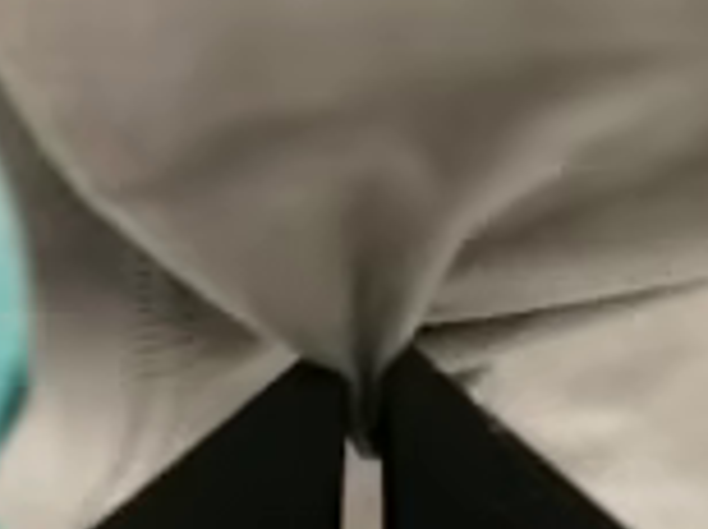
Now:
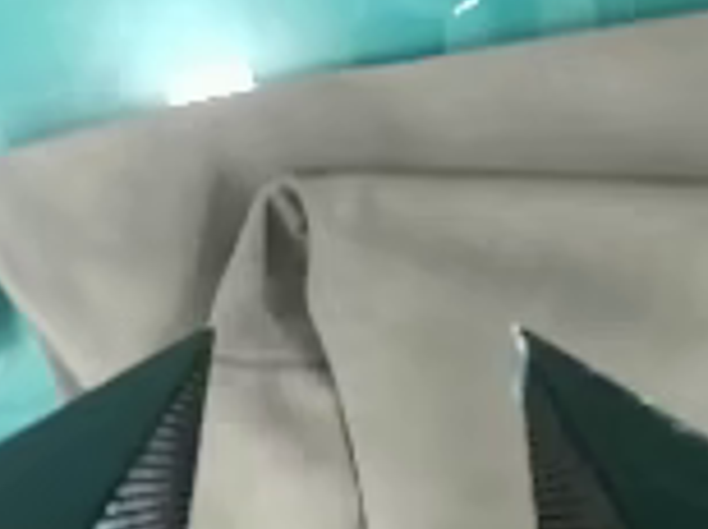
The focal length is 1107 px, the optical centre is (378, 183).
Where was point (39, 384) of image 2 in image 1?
out of view
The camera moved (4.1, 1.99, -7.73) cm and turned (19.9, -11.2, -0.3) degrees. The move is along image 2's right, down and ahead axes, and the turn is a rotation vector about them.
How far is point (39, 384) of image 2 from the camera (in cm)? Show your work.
In image 1: out of view, so can't triangulate
Depth ≈ 27.1 cm
